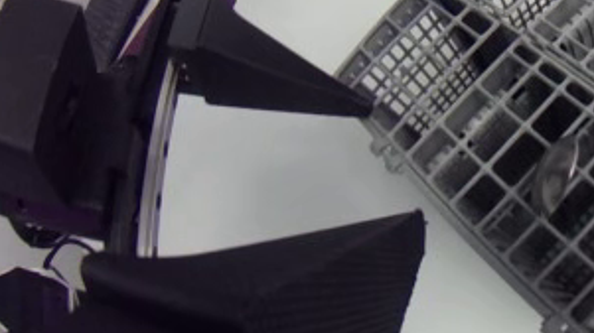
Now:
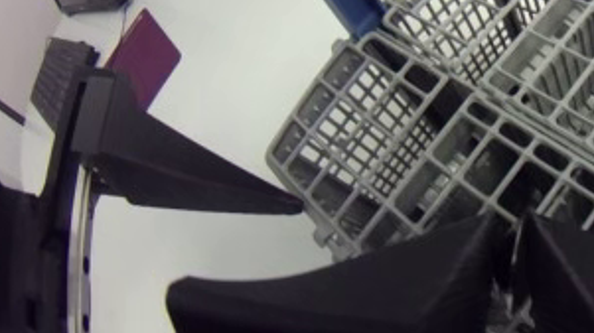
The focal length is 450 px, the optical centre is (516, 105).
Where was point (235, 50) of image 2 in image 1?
out of view
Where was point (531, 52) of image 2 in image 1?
[572, 9]
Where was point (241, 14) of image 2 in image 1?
out of view
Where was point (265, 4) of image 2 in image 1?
out of view
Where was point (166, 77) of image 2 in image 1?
hidden
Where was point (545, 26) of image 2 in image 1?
out of view
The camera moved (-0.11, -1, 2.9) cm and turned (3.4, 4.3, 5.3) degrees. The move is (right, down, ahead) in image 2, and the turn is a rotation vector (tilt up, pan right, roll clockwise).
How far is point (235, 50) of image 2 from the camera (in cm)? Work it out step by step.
Match in image 1: out of view, so can't triangulate
Depth by eye ≈ 39.2 cm
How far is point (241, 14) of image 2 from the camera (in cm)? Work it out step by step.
Match in image 1: out of view, so can't triangulate
Depth by eye ≈ 41.8 cm
